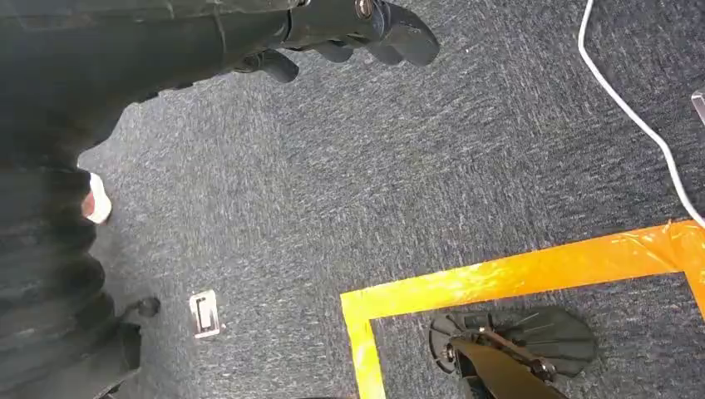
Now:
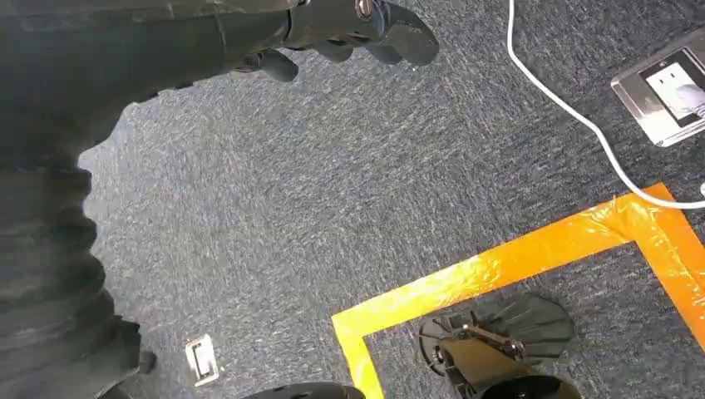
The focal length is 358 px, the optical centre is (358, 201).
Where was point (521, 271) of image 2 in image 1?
[549, 282]
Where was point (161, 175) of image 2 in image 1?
[184, 125]
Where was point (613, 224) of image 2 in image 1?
[663, 250]
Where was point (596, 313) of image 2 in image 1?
[624, 339]
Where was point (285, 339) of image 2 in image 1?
[290, 308]
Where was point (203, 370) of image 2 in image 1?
[204, 323]
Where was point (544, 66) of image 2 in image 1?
[616, 67]
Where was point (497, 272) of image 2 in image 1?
[523, 279]
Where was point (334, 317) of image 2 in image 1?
[343, 296]
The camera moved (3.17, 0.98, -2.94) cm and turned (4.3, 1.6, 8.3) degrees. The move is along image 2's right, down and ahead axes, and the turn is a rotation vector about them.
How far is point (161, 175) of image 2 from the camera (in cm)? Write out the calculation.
Same point in image 1: (184, 125)
Lens distortion: small
Corrected for the turn = (184, 125) rotated by (-4.3, -1.6, -8.3) degrees = (166, 178)
Shift in x = 166 - 161 = 5 px, too small to triangulate
Depth ~ 114.4 cm
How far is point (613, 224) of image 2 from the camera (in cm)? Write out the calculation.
Same point in image 1: (663, 250)
Lens distortion: small
Corrected for the turn = (663, 250) rotated by (-4.3, -1.6, -8.3) degrees = (654, 233)
Shift in x = 654 - 613 = 41 px
Pixels from centre = 654 - 358 = 296 px
Depth = (focal length * move right - pixels from centre * move ahead) / shift = (358 * 3.17 - 296 * (-2.94)) / 41 = (1134.86 - (-870.24)) / 41 = 2005.1 / 41 = 48.9 cm
